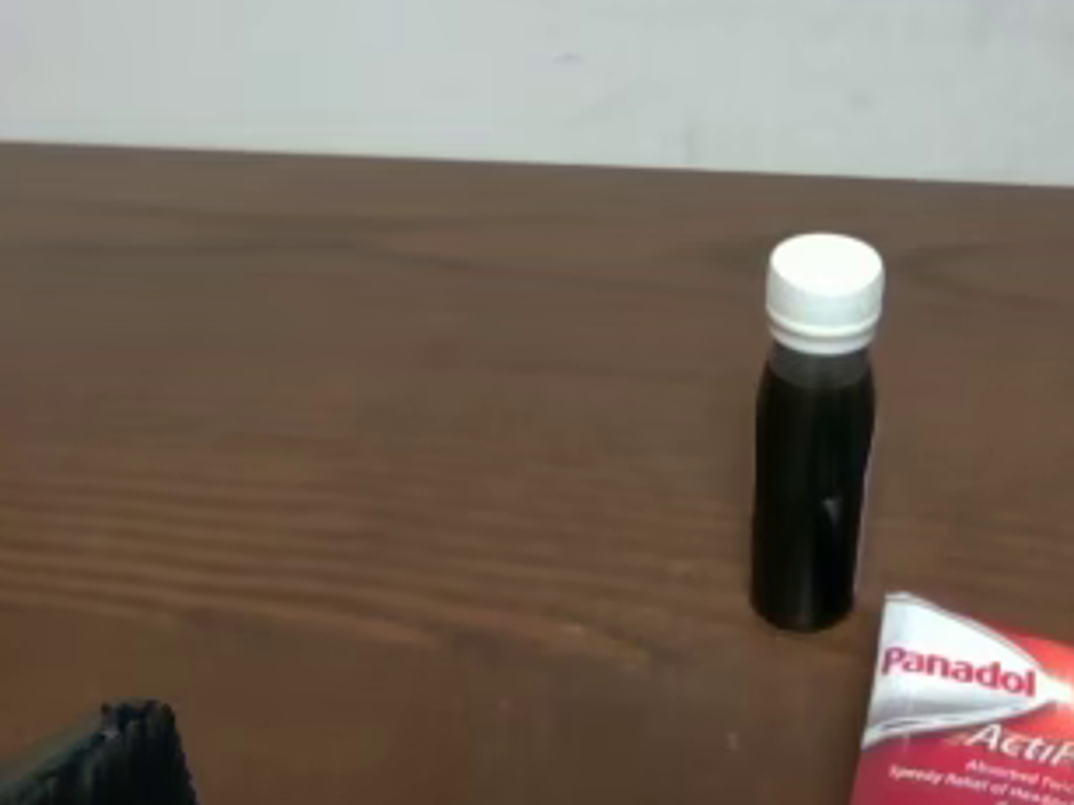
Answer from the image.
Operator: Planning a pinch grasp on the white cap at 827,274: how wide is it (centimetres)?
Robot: 2.8
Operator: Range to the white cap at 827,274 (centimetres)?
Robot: 28.6
